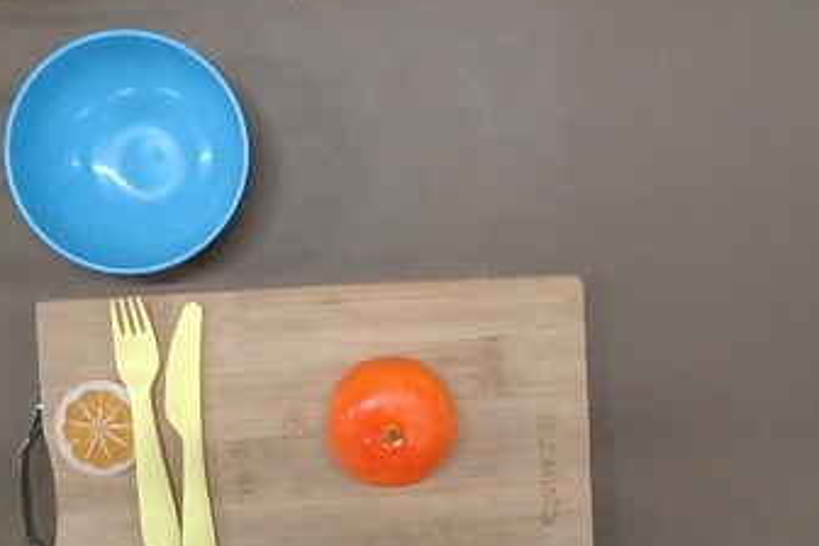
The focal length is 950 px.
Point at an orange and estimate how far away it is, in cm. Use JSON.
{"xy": [391, 418], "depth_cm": 52.3}
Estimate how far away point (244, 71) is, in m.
0.577
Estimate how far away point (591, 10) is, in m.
0.582
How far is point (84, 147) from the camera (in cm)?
55.7
